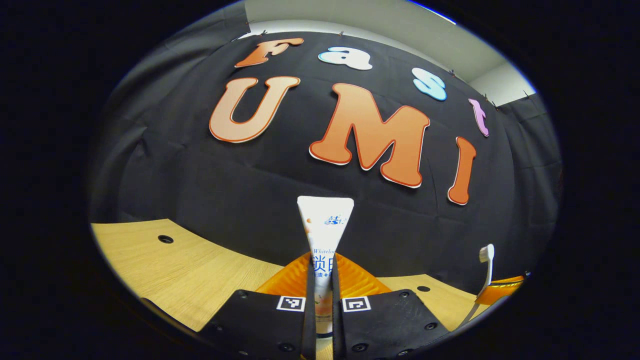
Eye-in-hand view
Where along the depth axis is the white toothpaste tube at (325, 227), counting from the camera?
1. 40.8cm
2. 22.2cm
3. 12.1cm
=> 3.
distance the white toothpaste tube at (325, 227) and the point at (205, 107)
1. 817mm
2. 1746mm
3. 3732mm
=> 1.
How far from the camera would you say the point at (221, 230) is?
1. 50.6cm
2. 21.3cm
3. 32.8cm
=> 1.
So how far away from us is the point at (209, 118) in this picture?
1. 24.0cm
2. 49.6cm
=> 2.
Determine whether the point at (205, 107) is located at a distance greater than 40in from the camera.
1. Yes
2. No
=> 2.
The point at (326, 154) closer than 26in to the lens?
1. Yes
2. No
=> 1.
